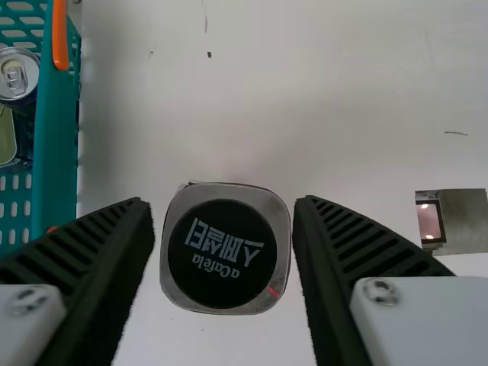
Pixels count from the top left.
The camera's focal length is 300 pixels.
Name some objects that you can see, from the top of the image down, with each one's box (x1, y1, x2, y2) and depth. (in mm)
1. teal plastic basket: [0, 0, 81, 258]; 209 mm
2. black and silver canister: [0, 47, 40, 121]; 280 mm

